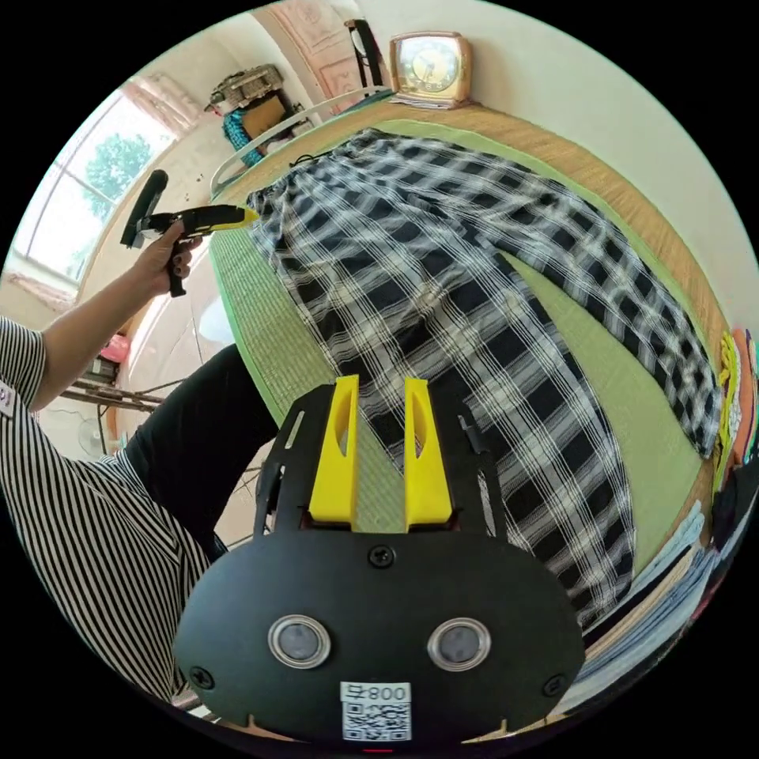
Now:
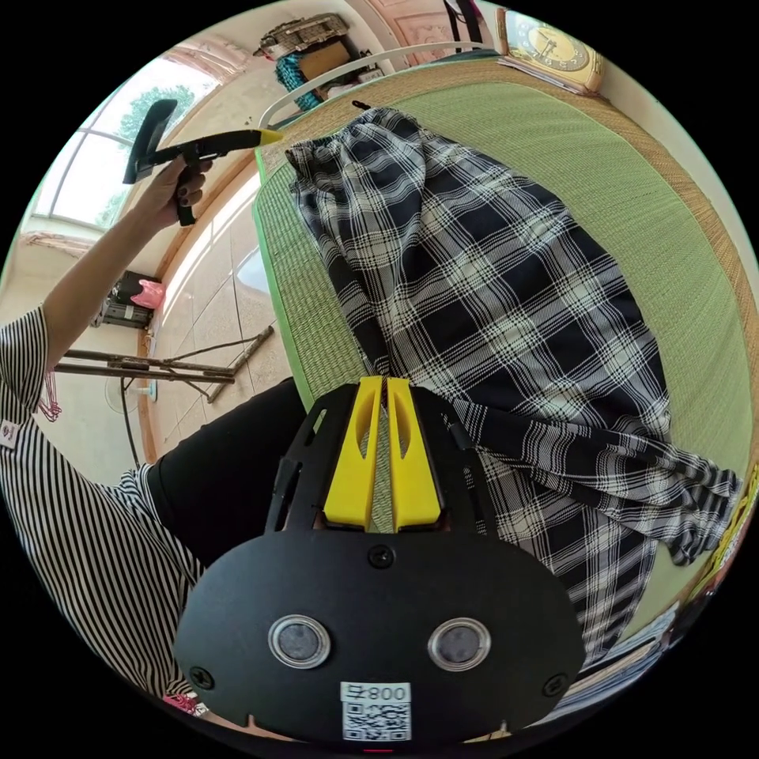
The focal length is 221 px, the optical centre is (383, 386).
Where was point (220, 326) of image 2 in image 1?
[185, 374]
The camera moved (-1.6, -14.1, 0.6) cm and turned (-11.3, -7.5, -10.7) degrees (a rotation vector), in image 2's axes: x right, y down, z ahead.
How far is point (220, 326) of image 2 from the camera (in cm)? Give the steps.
Match in image 1: (185, 374)
Lens distortion: too large to triangulate
Depth by eye: about 121.8 cm
